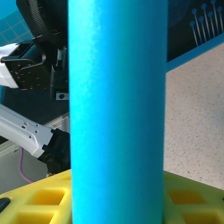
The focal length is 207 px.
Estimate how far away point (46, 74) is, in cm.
29.1
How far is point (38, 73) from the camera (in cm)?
29.5
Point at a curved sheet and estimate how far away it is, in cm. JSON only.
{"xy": [116, 76], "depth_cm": 4.5}
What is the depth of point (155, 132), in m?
0.049
